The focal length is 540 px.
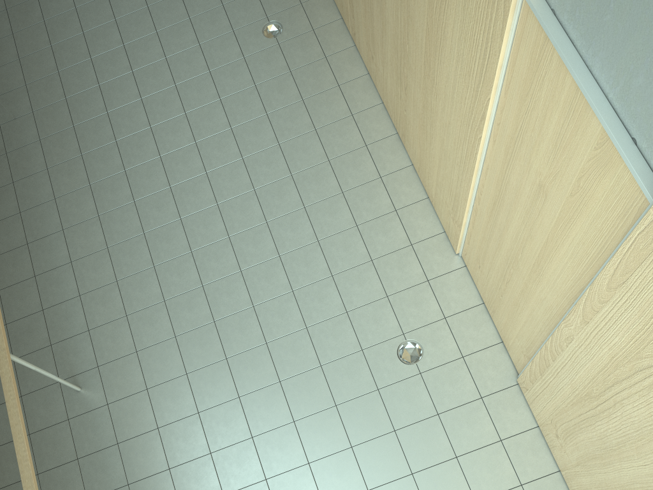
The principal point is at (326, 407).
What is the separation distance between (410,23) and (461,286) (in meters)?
1.66

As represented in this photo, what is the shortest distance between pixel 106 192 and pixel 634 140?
407cm

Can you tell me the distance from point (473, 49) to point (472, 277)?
1606 mm

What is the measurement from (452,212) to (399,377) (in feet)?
3.93

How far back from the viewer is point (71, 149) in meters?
4.71

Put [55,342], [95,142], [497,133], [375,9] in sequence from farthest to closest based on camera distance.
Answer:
[95,142]
[55,342]
[375,9]
[497,133]

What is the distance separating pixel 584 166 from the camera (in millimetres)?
2133

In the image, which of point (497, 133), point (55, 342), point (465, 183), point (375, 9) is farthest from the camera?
point (55, 342)

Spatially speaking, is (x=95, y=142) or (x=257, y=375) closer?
(x=257, y=375)

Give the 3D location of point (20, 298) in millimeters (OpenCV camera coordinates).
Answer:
(-2492, -888, 4416)

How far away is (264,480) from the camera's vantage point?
3.82m

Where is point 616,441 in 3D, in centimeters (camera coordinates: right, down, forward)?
(142, 17, 266)

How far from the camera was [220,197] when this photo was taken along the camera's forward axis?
442 centimetres

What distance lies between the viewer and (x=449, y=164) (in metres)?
3.48

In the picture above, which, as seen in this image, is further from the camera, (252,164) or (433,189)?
(252,164)

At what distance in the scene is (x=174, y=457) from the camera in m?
3.94

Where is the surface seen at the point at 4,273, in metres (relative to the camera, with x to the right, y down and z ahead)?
(-2.67, -1.11, 4.49)

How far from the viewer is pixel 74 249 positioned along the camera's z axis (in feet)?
14.6

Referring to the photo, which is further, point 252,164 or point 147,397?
point 252,164

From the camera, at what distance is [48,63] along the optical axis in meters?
4.97

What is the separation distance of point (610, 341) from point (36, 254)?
434 cm

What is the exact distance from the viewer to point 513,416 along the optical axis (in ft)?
12.2

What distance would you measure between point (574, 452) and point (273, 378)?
6.80ft
